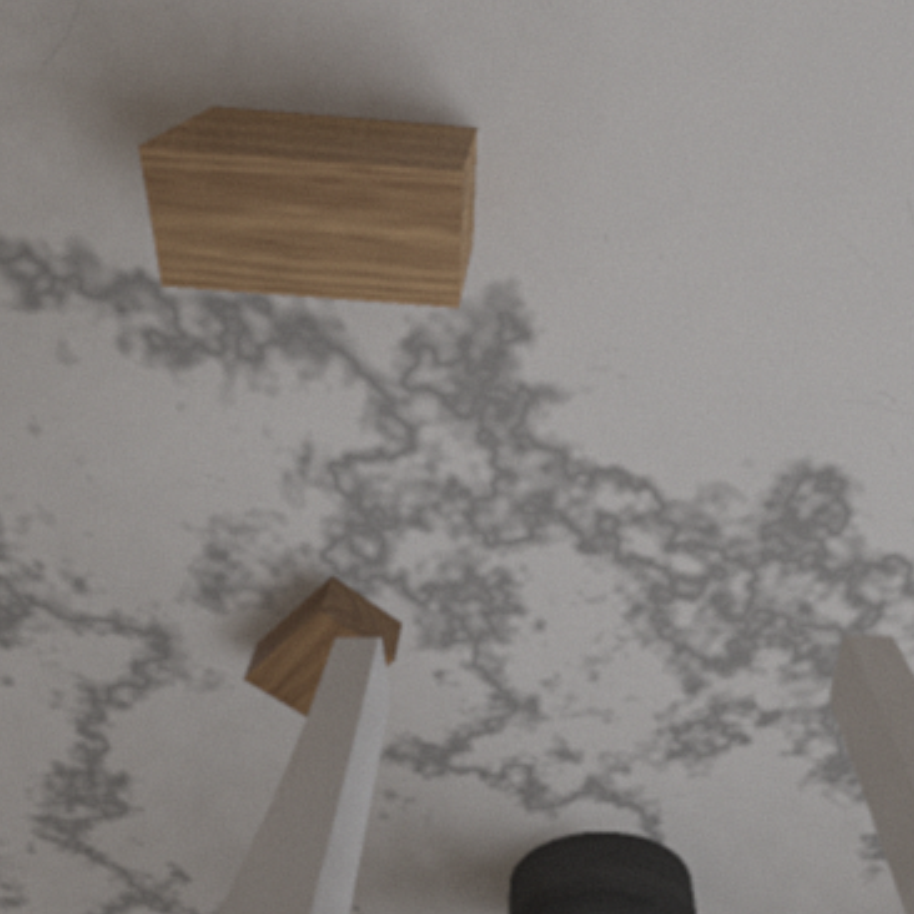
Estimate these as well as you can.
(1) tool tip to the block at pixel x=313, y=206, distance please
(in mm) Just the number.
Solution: 121
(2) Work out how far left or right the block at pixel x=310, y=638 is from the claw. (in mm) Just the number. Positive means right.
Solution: -94
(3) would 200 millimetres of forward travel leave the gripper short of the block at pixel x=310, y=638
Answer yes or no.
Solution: no
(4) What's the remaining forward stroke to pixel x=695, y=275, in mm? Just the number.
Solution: 139
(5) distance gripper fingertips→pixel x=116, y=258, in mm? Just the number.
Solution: 196
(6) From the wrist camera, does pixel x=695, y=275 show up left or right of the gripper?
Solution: right
